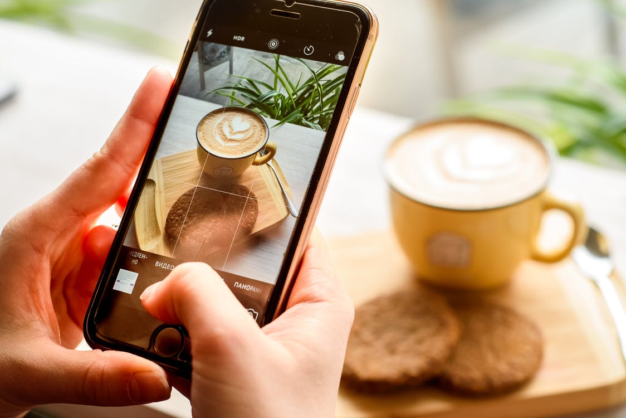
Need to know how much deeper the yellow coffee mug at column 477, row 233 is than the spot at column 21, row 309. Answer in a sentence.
The yellow coffee mug at column 477, row 233 sits deeper in the scene than the spot at column 21, row 309, by 7.7 centimeters.
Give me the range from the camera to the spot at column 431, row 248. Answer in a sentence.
Along the camera's viewing axis, the spot at column 431, row 248 is 50.5 centimeters out.
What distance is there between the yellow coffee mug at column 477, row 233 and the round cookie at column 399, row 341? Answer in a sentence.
The distance of the yellow coffee mug at column 477, row 233 from the round cookie at column 399, row 341 is about 7.5 centimeters.
